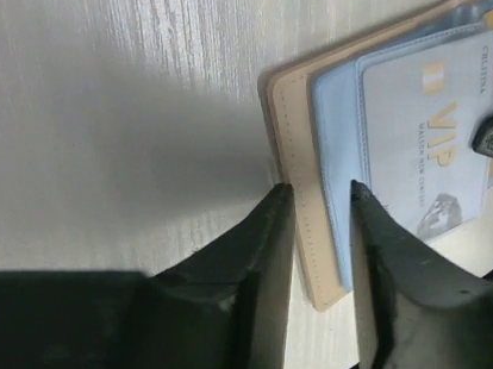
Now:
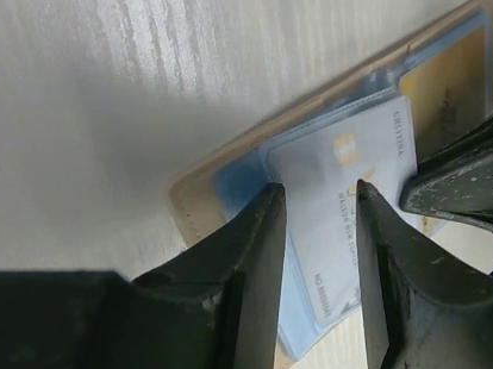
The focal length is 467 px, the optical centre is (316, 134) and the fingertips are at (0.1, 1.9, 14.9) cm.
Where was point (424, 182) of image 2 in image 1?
out of view
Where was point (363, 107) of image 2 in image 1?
[456, 37]
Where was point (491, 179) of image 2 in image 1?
out of view
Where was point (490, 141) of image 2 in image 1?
out of view
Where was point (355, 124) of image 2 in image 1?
[445, 53]
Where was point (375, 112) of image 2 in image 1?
[466, 43]
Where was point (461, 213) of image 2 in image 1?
out of view
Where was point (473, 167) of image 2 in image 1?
out of view
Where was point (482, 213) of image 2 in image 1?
out of view
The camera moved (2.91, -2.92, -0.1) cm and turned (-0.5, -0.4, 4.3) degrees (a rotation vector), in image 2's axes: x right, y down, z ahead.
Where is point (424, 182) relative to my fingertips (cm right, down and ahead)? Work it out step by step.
In image 1: out of view, so can't triangulate
Depth by eye ~ 17.4 cm
Right of the camera = (x - centre x) * depth / focal length = (424 - 316) * 17.4 / 467 = 4.0 cm
Down from the camera = (y - centre y) * depth / focal length = (182 - 134) * 17.4 / 467 = 1.8 cm
From the fingertips = (right, down, depth) - fingertips = (4.0, 1.8, 17.4) - (0.1, 1.9, 14.9) = (3.9, -0.1, 2.5) cm
Between the fingers? no
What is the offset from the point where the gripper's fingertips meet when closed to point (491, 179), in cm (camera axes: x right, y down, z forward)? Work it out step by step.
In image 1: out of view, so can't triangulate
Depth by eye ~ 17.5 cm
Right of the camera = (x - centre x) * depth / focal length = (491 - 316) * 17.5 / 467 = 6.6 cm
Down from the camera = (y - centre y) * depth / focal length = (179 - 134) * 17.5 / 467 = 1.7 cm
From the fingertips = (right, down, depth) - fingertips = (6.6, 1.7, 17.5) - (0.1, 1.9, 14.9) = (6.5, -0.2, 2.6) cm
Between the fingers? no
